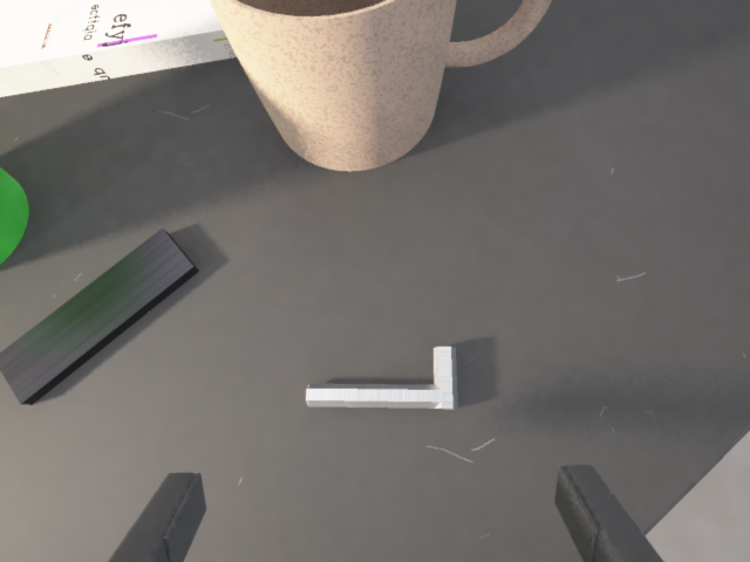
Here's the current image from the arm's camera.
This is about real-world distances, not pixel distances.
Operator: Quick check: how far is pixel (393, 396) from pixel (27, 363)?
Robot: 14.8 cm.
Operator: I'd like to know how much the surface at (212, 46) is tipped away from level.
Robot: 90°.
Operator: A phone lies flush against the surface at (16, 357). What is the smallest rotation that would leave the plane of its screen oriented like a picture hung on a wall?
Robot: 90°.
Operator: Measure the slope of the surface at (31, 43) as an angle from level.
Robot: 10°.
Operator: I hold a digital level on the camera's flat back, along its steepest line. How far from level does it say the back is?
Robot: 18°.
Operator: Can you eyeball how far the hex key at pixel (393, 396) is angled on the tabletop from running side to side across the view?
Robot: 1°.
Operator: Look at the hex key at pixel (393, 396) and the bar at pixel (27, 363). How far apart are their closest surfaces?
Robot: 7.0 cm.
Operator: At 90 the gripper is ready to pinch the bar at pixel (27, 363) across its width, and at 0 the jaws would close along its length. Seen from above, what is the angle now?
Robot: 41°.
